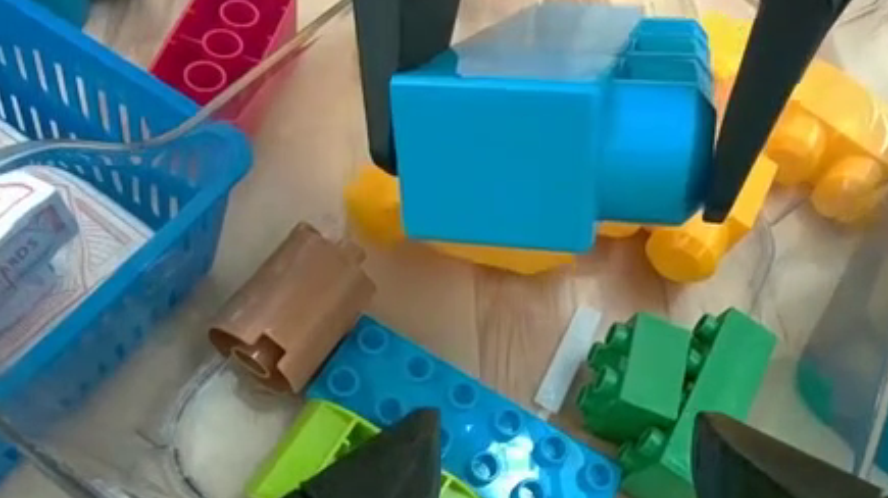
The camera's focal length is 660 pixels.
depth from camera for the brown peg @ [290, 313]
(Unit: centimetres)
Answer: 18.3 cm.
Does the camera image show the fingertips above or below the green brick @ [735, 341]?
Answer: Below.
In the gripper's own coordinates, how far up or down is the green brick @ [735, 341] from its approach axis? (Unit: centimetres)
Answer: 2.5 cm down.
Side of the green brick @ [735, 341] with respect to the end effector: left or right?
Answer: Right.
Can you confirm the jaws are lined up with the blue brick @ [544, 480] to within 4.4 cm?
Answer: No.
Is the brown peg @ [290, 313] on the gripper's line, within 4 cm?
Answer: No.
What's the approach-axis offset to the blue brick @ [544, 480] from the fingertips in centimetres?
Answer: 7.7 cm.
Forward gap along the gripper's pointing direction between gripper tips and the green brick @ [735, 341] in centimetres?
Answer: 10.5 cm.
